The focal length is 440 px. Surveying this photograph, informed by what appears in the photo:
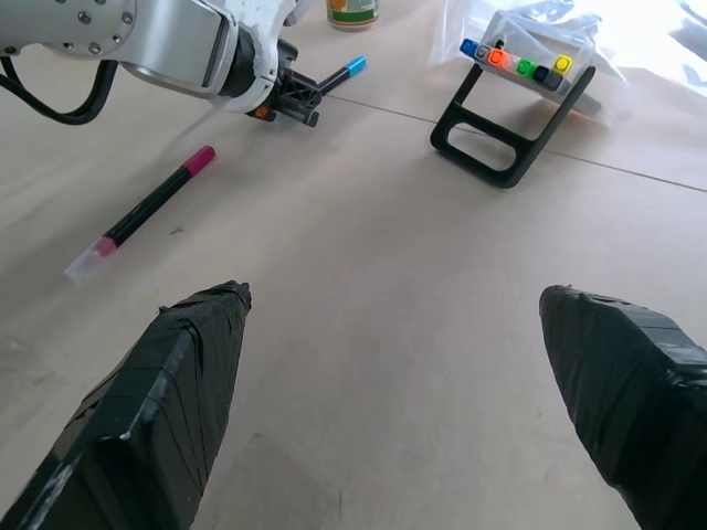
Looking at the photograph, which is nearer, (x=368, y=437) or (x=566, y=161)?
(x=368, y=437)

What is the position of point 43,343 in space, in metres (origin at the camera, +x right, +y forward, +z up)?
(-0.163, 0.230, -0.042)

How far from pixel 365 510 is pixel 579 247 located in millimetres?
201

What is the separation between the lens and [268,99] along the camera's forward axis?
1.070 ft

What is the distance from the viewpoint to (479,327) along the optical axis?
23.5 centimetres

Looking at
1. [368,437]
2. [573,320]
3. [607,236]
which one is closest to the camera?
[573,320]

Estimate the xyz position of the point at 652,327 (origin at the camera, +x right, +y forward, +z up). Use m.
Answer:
(0.048, 0.069, -0.010)

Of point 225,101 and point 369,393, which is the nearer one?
point 369,393

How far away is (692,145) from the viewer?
0.33 meters

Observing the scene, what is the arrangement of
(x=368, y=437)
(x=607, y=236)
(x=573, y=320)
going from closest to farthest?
(x=573, y=320), (x=368, y=437), (x=607, y=236)

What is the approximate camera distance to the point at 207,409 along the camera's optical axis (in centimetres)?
7.4

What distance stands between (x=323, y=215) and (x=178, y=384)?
0.24 meters

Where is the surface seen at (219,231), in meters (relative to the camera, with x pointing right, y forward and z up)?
(-0.086, 0.289, 0.023)

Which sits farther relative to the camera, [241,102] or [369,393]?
[241,102]

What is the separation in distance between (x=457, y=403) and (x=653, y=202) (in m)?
0.21

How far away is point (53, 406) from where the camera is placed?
20.4 centimetres

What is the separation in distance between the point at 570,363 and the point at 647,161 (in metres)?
0.32

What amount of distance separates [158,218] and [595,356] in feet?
0.94

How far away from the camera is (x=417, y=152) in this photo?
0.35m

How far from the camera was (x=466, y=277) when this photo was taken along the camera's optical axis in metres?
0.26

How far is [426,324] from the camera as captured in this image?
0.24 meters

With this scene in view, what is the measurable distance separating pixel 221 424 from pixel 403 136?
31.9cm

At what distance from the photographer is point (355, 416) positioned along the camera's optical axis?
0.20 metres
